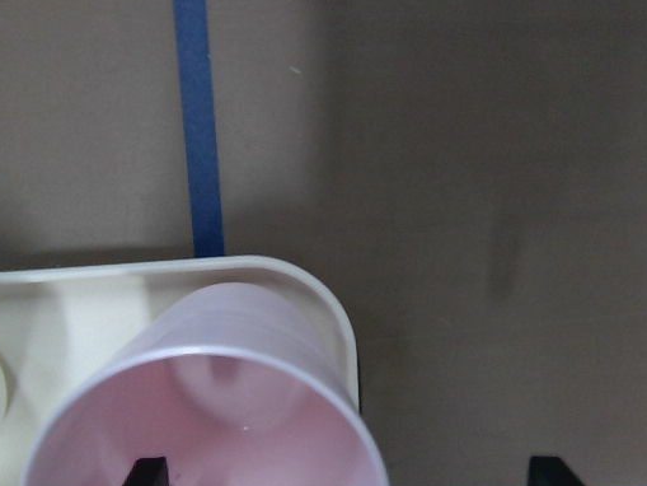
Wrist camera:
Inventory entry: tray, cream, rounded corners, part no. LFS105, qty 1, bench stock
### If I'm looking through this camera, how far away is the spot at column 464, row 372?
21.0 cm.

### Tell me how far into the scene the pink cup at column 217, row 447 sits, measured from the camera.
Approximately 19.2 cm.

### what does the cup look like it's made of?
Smooth plastic, by the look of it.

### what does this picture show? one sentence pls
A close view from above of a light pink cup tipped over in an off-white tray, on a grey-brown surface marked with a blue stripe.

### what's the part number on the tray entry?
The part number is LFS105.

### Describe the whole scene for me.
A pale pink cup lies on its side in a cream tray, with its open end toward the bottom of the view. The tray sits on a dull grey-brown surface with a strip of blue tape running up from its edge. Two dark tips, likely the gripper's, poke in at the bottom, and the right side of the surface is empty.

